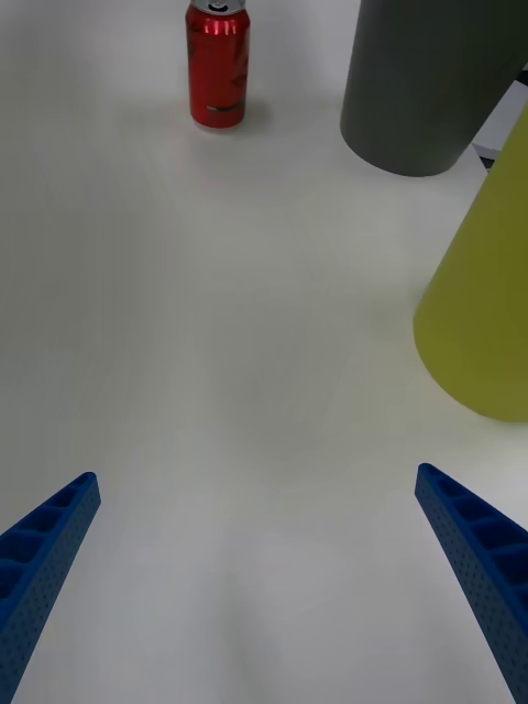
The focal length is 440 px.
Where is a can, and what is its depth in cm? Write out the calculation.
Location: (218, 66)
Edges: (188, 64), (248, 64)
Size in the image = 248 - 188 = 60 px
Physical size ≈ 6.3 cm
Depth = focal length · physical size / size in the image = 440 · 6.3 / 60 = 46.2 cm
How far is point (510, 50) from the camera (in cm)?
37.8
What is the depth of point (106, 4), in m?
0.608
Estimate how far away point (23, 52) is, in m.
0.525
